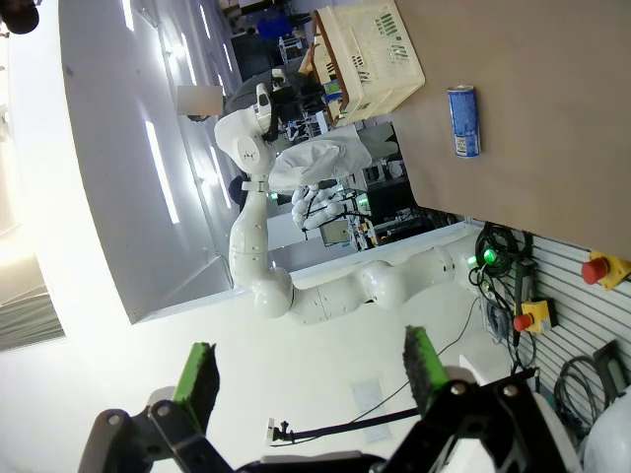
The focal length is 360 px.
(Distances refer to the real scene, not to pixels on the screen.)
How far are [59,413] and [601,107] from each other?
3.418 metres

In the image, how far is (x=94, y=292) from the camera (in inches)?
82.51

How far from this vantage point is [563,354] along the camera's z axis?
2.248ft

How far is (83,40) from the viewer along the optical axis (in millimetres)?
2123

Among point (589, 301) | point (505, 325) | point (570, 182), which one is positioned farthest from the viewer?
point (505, 325)

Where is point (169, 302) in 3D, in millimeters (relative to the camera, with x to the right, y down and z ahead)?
(-1286, 509, 2900)

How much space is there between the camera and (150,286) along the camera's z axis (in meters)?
2.666

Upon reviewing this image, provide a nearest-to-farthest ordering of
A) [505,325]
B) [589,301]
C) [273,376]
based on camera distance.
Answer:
[589,301] < [505,325] < [273,376]

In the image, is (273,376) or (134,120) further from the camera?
(134,120)

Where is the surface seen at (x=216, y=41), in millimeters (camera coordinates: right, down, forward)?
(-1925, -3911, 5911)

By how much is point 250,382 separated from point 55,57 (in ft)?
8.642

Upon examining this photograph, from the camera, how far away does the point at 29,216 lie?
197.5 centimetres

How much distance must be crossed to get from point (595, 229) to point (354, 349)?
5.731 ft

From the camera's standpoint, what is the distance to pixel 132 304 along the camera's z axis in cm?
231.5

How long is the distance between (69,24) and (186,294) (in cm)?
270.6

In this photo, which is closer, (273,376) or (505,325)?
(505,325)

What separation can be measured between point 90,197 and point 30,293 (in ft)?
3.628

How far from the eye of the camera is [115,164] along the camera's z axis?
8.279 ft

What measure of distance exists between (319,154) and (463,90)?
4.763 ft

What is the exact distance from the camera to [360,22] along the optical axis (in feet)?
2.359

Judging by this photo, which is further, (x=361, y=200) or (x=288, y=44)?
(x=288, y=44)

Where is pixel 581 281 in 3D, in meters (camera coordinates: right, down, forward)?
(0.545, 0.077, 0.583)

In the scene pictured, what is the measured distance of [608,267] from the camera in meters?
0.425
